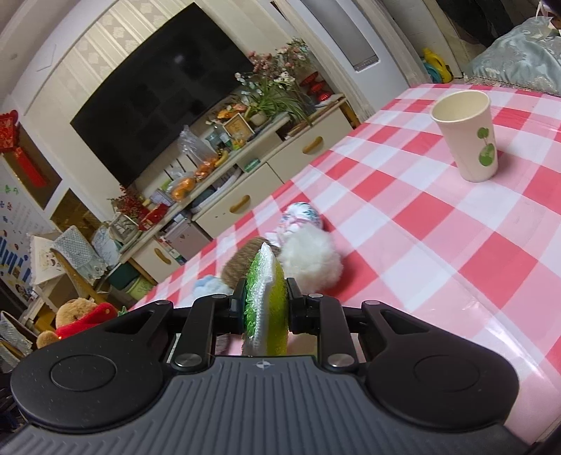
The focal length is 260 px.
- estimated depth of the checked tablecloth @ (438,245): 0.19m
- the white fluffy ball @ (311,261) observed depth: 0.22m
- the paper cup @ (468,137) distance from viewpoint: 0.17m
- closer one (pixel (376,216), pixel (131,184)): pixel (376,216)
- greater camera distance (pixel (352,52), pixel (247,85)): pixel (247,85)
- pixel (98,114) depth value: 1.30m
